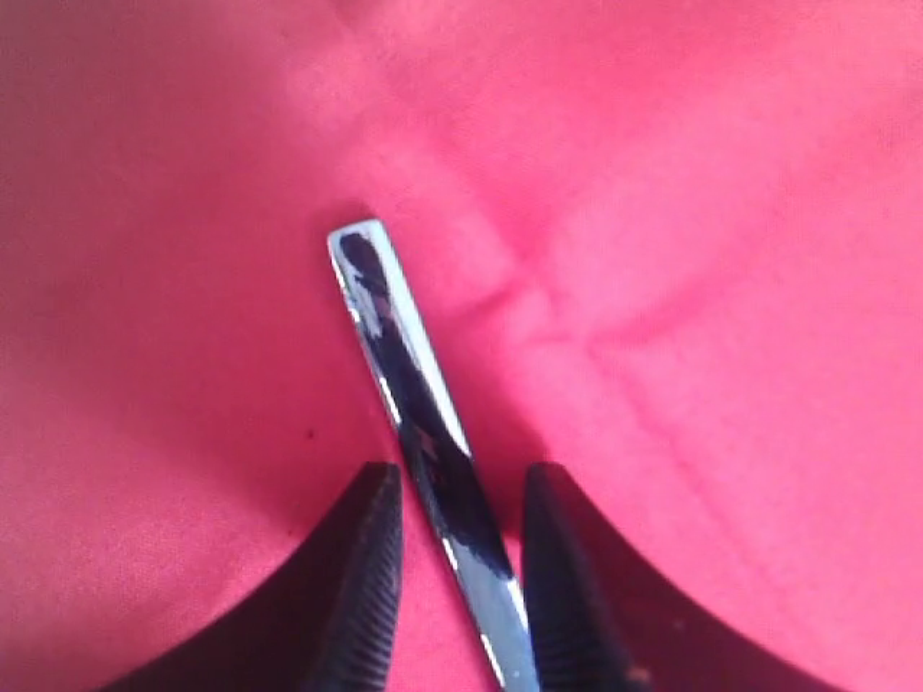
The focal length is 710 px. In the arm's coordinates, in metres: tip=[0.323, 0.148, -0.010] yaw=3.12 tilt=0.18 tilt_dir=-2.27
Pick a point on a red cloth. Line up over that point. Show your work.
Red cloth: at (649, 205)
Where the gripper would land: (468, 517)
Error right in the image: about 0.029 m
Error up in the image: about 0.053 m
Image right, in the arm's axes = (cos(yaw), sin(yaw)) = (cos(3.12), sin(3.12)) = (-1.000, 0.022)
Image up, in the arm's axes = (-sin(yaw), cos(yaw)) = (-0.022, -1.000)
Move = error right * image right + error up * image up = 0.029 * (-1.000, 0.022) + 0.053 * (-0.022, -1.000) = (-0.030, -0.052) m
New position = tip + move = (0.323, 0.148) + (-0.030, -0.052) = (0.293, 0.096) m
Distance to move = sqrt((-0.030)^2 + (-0.052)^2) = 0.060 m
Lined up before moving (within 0.02 m)? 0.060 >= 0.02, so no
